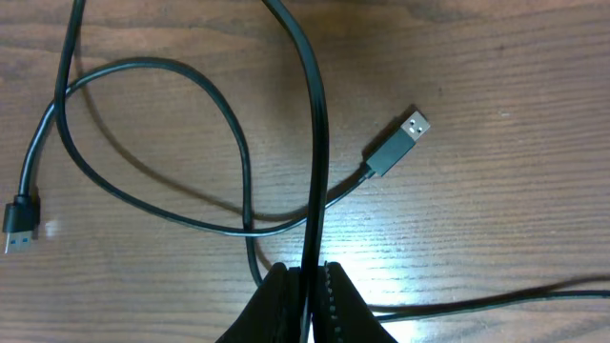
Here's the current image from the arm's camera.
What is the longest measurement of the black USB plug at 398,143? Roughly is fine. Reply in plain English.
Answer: 4 centimetres, roughly.
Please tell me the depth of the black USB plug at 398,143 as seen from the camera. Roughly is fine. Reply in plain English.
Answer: The depth is 17 centimetres.
